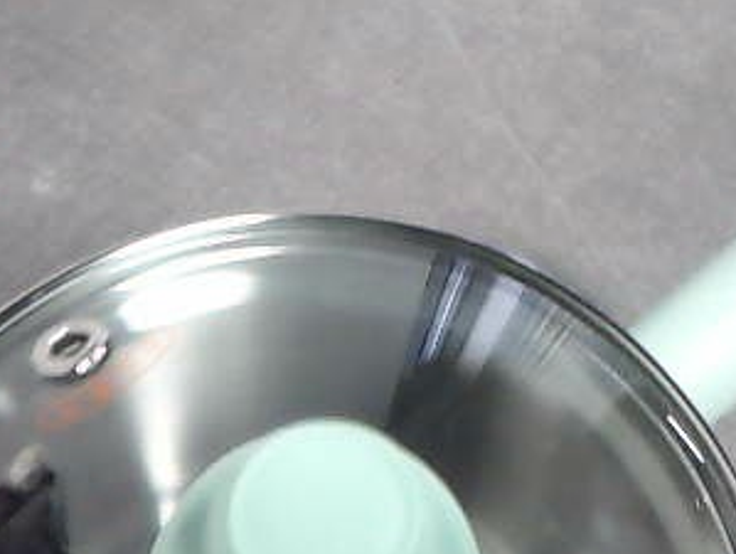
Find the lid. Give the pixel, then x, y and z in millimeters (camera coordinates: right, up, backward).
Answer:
(262, 328), at (-20, -10, -219)

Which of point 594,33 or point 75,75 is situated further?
point 594,33

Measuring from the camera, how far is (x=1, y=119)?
16.51 inches

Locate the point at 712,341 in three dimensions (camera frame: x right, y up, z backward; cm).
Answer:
(7.8, -1.4, -25.0)

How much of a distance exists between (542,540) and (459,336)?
0.138ft

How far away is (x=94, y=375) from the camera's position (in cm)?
20.5

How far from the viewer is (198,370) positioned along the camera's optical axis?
21.2 cm

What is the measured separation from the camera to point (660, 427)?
20.7 centimetres

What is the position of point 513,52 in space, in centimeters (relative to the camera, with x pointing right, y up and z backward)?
(6.1, 9.4, -46.1)

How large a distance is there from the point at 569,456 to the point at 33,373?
0.099 metres

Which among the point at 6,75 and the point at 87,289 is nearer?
the point at 87,289

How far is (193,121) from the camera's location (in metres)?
0.426

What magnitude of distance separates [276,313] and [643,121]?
26.8 cm

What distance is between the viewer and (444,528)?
0.553ft

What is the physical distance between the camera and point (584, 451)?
210 mm

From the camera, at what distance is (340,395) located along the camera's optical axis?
0.220 m

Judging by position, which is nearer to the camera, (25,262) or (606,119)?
(25,262)
